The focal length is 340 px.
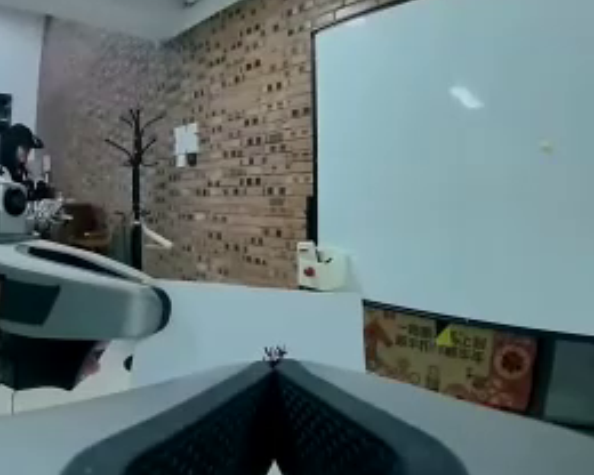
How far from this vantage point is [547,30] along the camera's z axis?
1.992ft

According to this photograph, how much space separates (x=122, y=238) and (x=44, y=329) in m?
2.204

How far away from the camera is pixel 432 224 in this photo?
2.812 ft

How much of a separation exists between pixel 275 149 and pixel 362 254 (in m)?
1.077

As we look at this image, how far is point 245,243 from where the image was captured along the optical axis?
2.103 metres

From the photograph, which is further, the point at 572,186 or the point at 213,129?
the point at 213,129

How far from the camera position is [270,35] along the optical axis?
5.959 ft

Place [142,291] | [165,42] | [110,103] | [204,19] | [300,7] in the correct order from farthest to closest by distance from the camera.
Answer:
[110,103]
[165,42]
[204,19]
[300,7]
[142,291]

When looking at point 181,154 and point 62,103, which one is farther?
point 62,103

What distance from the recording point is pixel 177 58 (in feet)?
7.897

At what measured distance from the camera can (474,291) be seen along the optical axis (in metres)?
0.805

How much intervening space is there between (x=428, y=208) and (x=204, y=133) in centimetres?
182.1

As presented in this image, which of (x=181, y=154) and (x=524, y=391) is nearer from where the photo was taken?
(x=524, y=391)

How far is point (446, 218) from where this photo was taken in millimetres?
831

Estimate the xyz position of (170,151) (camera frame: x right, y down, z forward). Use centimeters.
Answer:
(-98.8, -65.6, 252.3)

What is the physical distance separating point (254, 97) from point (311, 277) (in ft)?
4.447

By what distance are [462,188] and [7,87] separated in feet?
23.962

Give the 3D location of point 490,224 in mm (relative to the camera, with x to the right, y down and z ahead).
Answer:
(458, -22, 765)

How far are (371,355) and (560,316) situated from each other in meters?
0.667

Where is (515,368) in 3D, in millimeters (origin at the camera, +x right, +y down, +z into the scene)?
(638, 397, 911)

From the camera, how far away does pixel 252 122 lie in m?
1.967

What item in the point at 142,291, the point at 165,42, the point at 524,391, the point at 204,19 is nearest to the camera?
the point at 142,291

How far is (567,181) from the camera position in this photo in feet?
2.097
